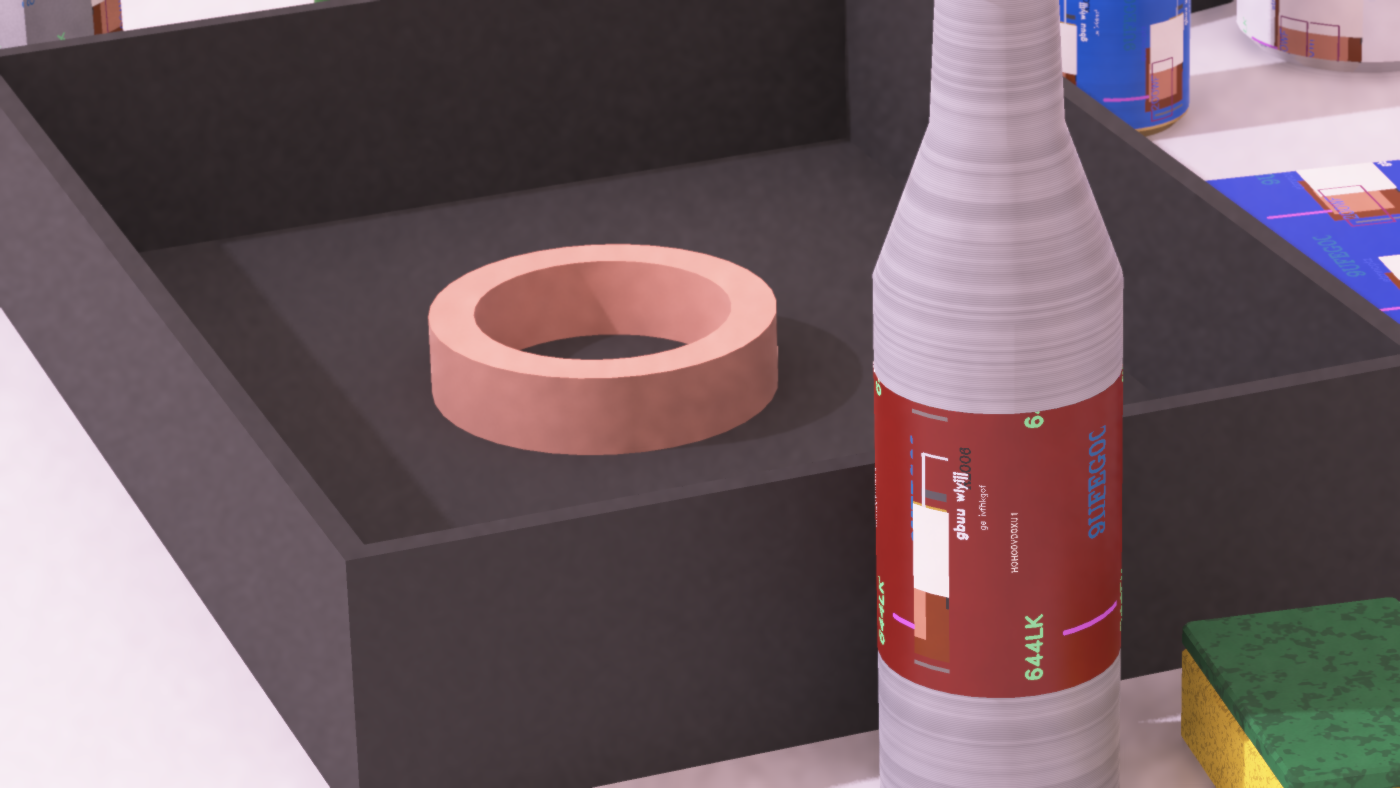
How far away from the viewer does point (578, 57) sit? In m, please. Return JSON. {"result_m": 1.63}
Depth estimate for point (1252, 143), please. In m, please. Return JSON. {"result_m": 1.67}
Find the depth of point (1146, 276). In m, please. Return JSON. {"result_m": 1.47}
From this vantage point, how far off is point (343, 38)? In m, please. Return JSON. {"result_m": 1.60}
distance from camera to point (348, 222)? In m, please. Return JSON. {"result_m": 1.62}
